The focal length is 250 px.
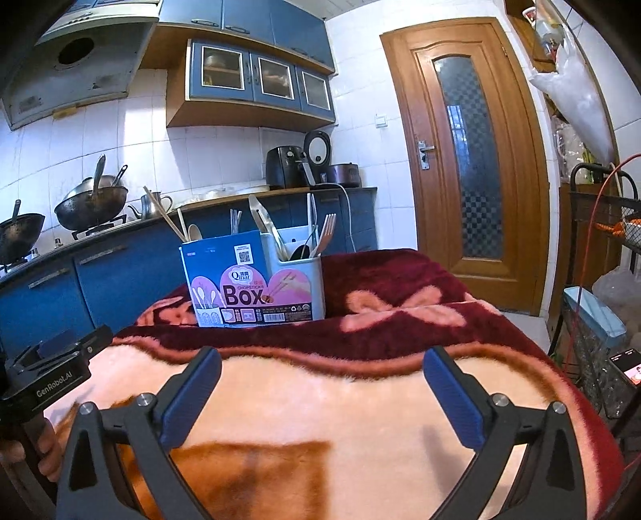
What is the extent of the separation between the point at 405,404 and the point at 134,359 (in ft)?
1.026

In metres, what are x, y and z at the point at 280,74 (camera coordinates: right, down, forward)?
(-0.245, -1.217, 1.081)

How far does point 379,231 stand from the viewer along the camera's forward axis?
1.637m

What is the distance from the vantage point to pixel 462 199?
1209 mm

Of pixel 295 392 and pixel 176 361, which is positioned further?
pixel 176 361

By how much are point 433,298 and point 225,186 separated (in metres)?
1.316

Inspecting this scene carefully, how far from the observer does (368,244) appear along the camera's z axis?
5.163ft

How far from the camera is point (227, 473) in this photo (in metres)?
0.107

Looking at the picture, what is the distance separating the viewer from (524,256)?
1.060 meters

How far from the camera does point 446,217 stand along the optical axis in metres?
1.305

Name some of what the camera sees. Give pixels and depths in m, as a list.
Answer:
- black ladle (300,251): 0.322 m
- wooden door (468,160): 1.104 m
- air fryer (284,166): 1.223 m

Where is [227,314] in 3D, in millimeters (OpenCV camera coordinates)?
(-124, 48, 305)

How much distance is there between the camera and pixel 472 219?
1214 millimetres

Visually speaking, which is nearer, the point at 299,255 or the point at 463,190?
the point at 299,255

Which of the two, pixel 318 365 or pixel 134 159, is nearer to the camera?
pixel 318 365

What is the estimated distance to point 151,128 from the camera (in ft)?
2.838

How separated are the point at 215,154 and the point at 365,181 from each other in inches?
38.96

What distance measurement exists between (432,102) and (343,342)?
1.530 m
